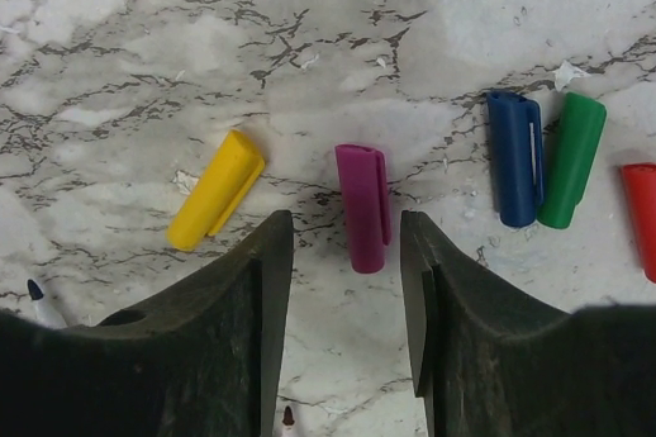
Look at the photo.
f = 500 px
- Knock the green cap seen at (571, 160) into the stubby purple cap seen at (365, 205): which way does the stubby purple cap seen at (365, 205) go on camera, left or right?
- left
- In image coordinates where x increases rightward, what sign, negative or positive, does the horizontal displacement from the stubby purple cap seen at (365, 205) to the green cap seen at (571, 160) have?
- positive
